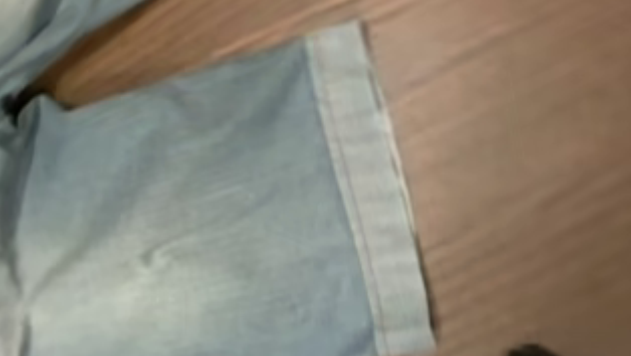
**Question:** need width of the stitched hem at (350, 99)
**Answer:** 0.036 meters.

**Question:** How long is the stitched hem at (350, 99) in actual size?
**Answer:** 0.201 meters.

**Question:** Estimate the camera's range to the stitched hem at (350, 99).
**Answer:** 0.401 meters.

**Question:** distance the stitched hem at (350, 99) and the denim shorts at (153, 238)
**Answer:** 0.160 meters.

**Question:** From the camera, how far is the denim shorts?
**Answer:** 0.438 meters.

